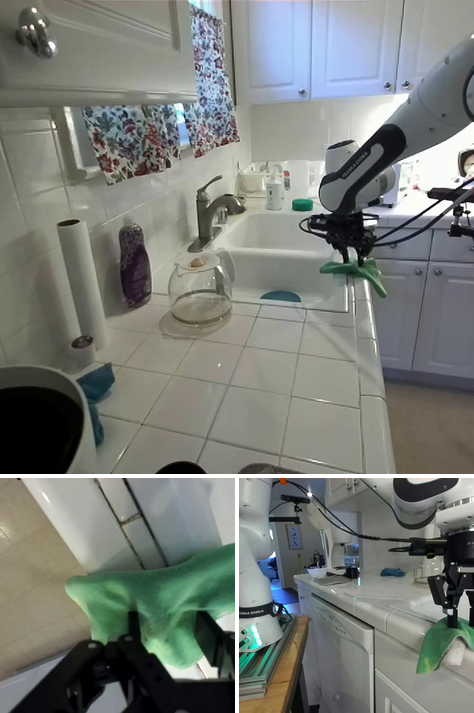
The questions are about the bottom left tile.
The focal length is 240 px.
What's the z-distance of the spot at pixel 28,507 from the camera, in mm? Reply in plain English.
The camera is separated from the spot at pixel 28,507 by 1041 millimeters.
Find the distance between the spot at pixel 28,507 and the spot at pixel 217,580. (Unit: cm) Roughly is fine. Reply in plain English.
From the spot at pixel 28,507 to the spot at pixel 217,580 it is 106 centimeters.
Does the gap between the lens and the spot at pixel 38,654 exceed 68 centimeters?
yep
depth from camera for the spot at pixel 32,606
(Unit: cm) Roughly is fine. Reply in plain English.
The camera is separated from the spot at pixel 32,606 by 132 centimeters.
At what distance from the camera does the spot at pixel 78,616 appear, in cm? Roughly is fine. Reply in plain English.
Along the camera's viewing axis, the spot at pixel 78,616 is 132 centimeters out.
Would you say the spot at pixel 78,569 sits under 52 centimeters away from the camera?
nope
